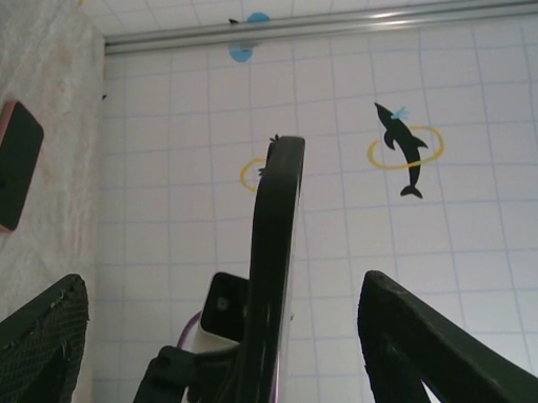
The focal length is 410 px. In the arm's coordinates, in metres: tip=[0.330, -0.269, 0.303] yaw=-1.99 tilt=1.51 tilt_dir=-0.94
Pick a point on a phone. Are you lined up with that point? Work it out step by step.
Phone: at (272, 246)
Going straight down, the gripper lands: left of the image
Gap right in the image ~ -0.003 m
Gap up in the image ~ 0.011 m
Image right, in the arm's axes = (cos(yaw), sin(yaw)) = (cos(-1.99), sin(-1.99)) = (-0.407, -0.913)
Image up, in the arm's axes = (-sin(yaw), cos(yaw)) = (0.913, -0.407)
Move = gap right * image right + gap up * image up = -0.003 * (-0.407, -0.913) + 0.011 * (0.913, -0.407) = (0.011, -0.002) m
New position = tip + move = (0.330, -0.269) + (0.011, -0.002) = (0.341, -0.271) m
Length of the move = sqrt(0.011**2 + (-0.002)**2) = 0.011 m
Lined up (within 0.02 m)? 0.011 < 0.02, so yes
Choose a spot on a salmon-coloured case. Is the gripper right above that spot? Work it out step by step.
Salmon-coloured case: at (8, 165)
Going straight down, the gripper lands: left of the image
Gap right in the image ~ 0.270 m
Gap up in the image ~ 0.217 m
Image right, in the arm's axes = (cos(yaw), sin(yaw)) = (cos(-1.99), sin(-1.99)) = (-0.407, -0.913)
Image up, in the arm's axes = (-sin(yaw), cos(yaw)) = (0.913, -0.407)
Move = gap right * image right + gap up * image up = 0.270 * (-0.407, -0.913) + 0.217 * (0.913, -0.407) = (0.088, -0.335) m
New position = tip + move = (0.330, -0.269) + (0.088, -0.335) = (0.418, -0.604) m
Length of the move = sqrt(0.088**2 + (-0.335)**2) = 0.346 m
Lined up (within 0.02 m)? 0.346 >= 0.02, so no
